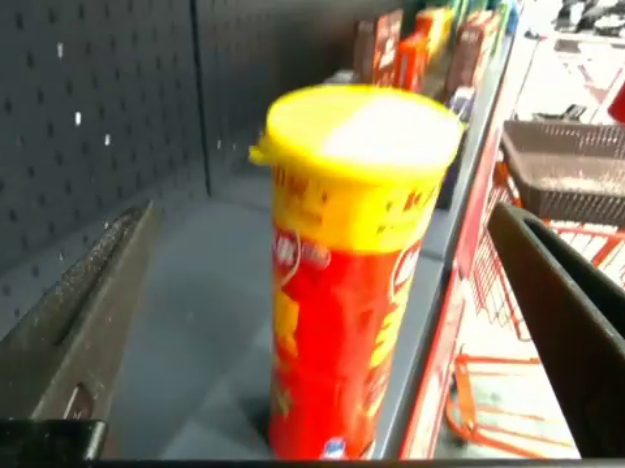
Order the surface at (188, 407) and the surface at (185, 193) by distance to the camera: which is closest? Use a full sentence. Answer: Of the surface at (185, 193) and the surface at (188, 407), the one nearer the lens is the surface at (188, 407).
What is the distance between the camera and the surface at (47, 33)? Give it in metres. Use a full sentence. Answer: The distance from the camera to the surface at (47, 33) is 0.289 m.
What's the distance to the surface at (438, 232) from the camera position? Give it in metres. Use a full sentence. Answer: The surface at (438, 232) is at a depth of 0.485 m.
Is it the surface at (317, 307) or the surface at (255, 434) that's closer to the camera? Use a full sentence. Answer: Looking at the surface at (317, 307) and the surface at (255, 434), the camera sits closer to the surface at (317, 307).
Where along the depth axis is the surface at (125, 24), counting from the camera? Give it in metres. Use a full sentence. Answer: Seen from the camera, the surface at (125, 24) lies at a depth of 0.346 m.
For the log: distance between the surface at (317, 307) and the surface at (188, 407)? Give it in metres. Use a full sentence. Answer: The vector from the surface at (317, 307) to the surface at (188, 407) has a length of 0.149 m.
